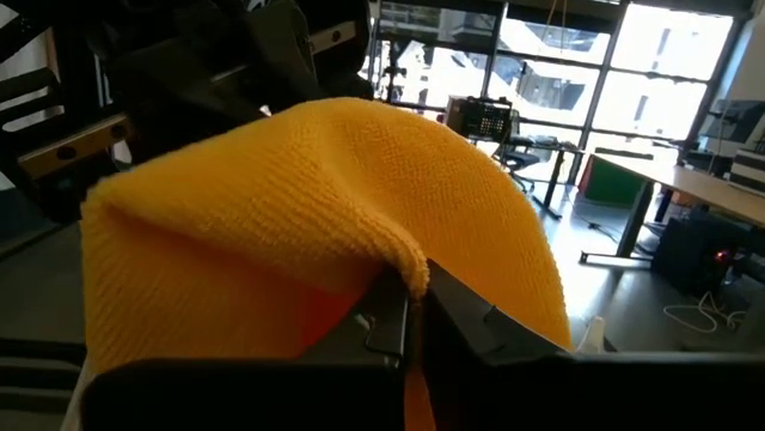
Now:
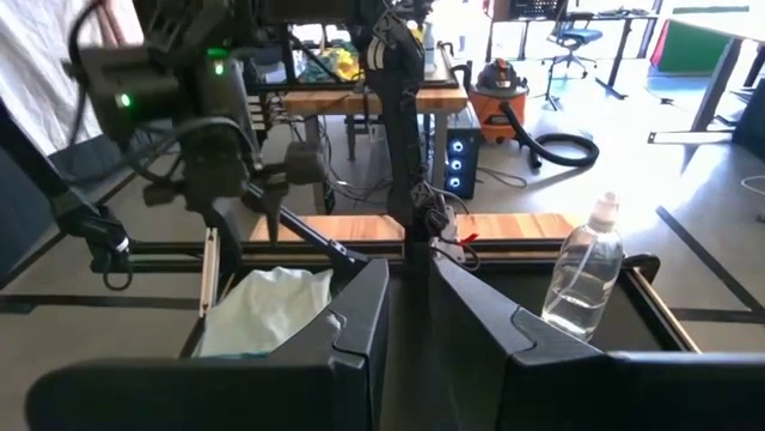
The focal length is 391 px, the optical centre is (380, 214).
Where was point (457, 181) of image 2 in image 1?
hidden
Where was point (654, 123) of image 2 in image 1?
[585, 245]
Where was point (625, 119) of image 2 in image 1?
[560, 237]
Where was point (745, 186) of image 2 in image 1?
[667, 313]
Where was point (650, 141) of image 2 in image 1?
[583, 261]
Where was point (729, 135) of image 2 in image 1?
[648, 264]
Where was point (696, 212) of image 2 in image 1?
[627, 335]
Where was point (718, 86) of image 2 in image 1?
[637, 219]
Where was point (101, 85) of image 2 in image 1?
moved
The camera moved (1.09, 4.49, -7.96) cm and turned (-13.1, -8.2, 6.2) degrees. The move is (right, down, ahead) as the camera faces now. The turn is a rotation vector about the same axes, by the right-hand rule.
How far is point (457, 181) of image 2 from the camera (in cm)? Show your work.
Match in image 1: hidden, so can't triangulate
Estimated depth ≈ 247.0 cm
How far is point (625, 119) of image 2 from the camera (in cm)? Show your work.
Match in image 1: (560, 237)
Lens distortion: small
Corrected for the turn = (560, 237) rotated by (13.1, 8.2, -6.2) degrees = (634, 120)
Parallax in x = 634 - 625 = 9 px, too small to triangulate
Estimated depth ≈ 361.7 cm
